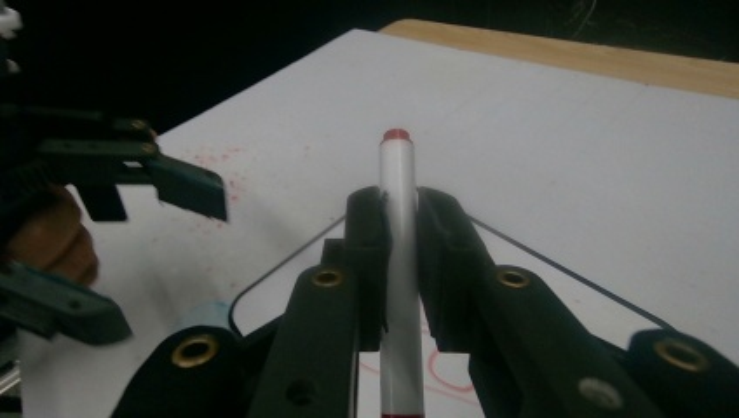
For the log: distance between the spot at pixel x=196, y=270 and the spot at pixel x=68, y=385? In cm, please.
9.7 cm.
which is deeper the red marker seen at x=398, y=262 or the spot at pixel x=196, y=270
The spot at pixel x=196, y=270.
I'd like the distance from the camera to the spot at pixel x=596, y=173. In cm, please.
26.4 cm.
Does the spot at pixel x=68, y=385 lie beyond 32 cm of the camera?
No.
Depth comparison between the spot at pixel x=309, y=145 and the spot at pixel x=44, y=373: which is farther?
The spot at pixel x=309, y=145.
From the camera, how far is the spot at pixel x=162, y=162? In cm, please.
17.7 cm.
please estimate depth for the spot at pixel x=485, y=87
In cm, please.
37.5 cm.
